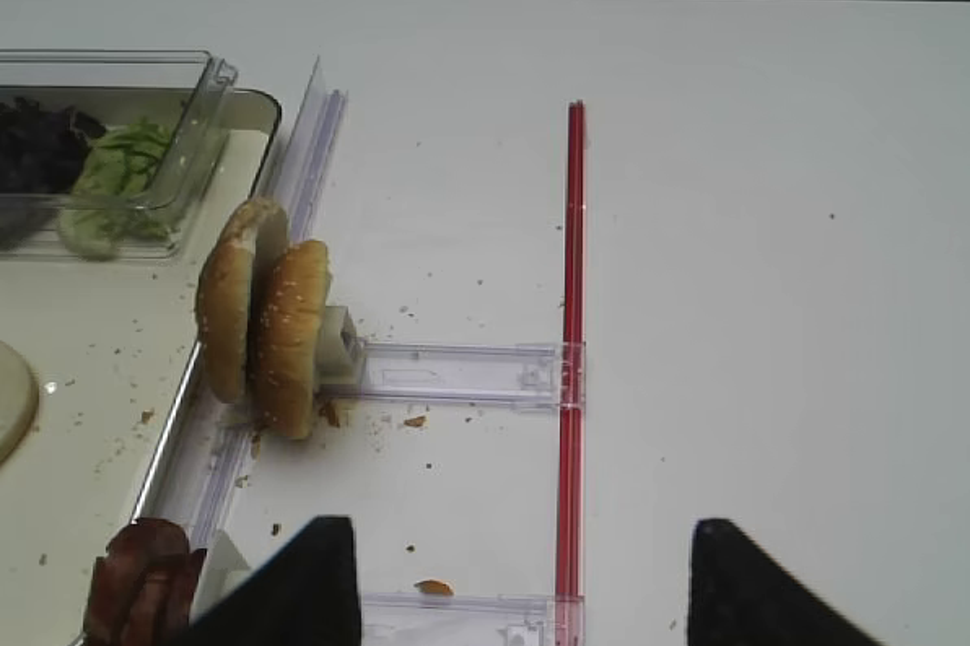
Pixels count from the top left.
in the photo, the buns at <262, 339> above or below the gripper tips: Above.
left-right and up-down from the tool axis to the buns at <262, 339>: 11 cm left, then 4 cm down.
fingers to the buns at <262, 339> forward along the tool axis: 22 cm.
